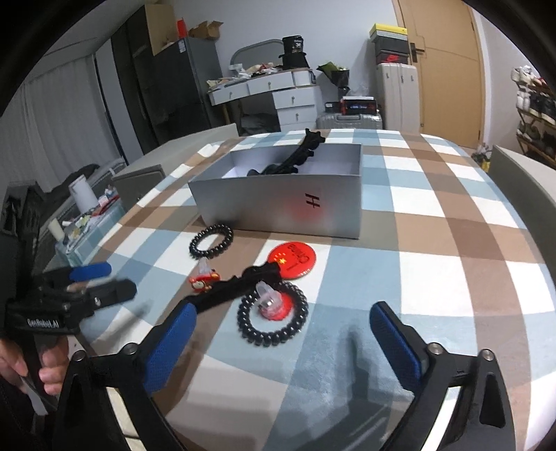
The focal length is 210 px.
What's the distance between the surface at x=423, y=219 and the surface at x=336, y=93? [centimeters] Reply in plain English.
The vector from the surface at x=423, y=219 to the surface at x=336, y=93 has a length of 197.7 centimeters.

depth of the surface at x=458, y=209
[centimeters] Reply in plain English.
The depth of the surface at x=458, y=209 is 19.6 centimeters.

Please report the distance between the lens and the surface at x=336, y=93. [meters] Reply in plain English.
From where the picture was taken, the surface at x=336, y=93 is about 1.604 meters away.

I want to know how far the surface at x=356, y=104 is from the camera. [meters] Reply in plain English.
In this image, the depth of the surface at x=356, y=104 is roughly 1.156 meters.

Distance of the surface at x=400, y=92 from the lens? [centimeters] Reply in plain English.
Measured from the camera, the surface at x=400, y=92 is 109.9 centimeters away.

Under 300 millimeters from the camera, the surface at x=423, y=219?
yes

